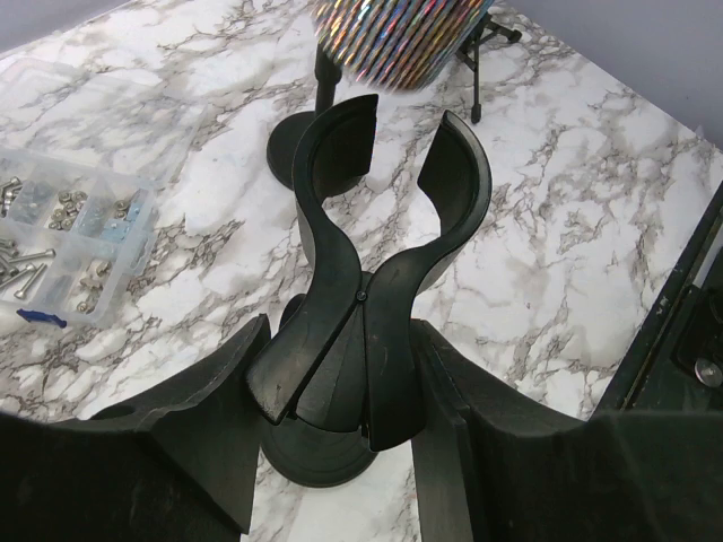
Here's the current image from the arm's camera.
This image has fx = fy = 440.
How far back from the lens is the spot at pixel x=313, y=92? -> 53.1 centimeters.
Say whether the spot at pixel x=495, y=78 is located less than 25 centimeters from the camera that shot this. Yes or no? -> No.
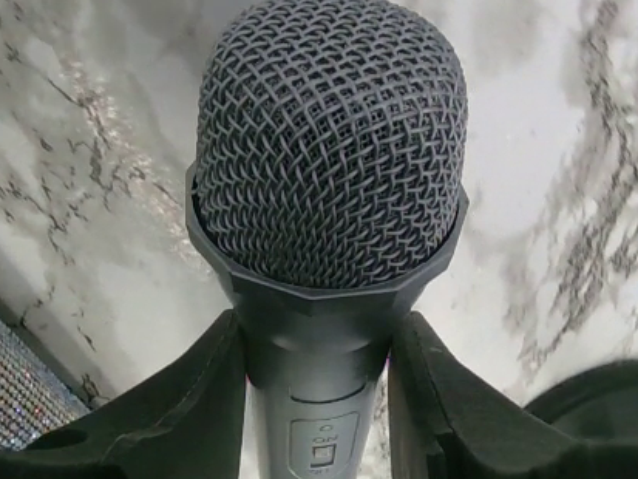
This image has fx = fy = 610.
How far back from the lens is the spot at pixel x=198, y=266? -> 20.1 centimeters.
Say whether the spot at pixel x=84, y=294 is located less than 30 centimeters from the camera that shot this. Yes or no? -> Yes.
